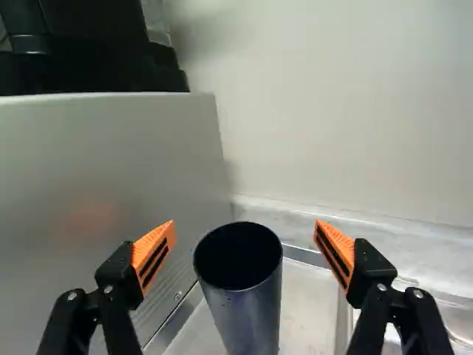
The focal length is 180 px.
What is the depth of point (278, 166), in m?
0.37
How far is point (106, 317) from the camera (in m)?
0.09
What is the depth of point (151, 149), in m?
0.20
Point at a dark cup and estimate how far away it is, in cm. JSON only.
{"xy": [239, 257], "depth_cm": 22.7}
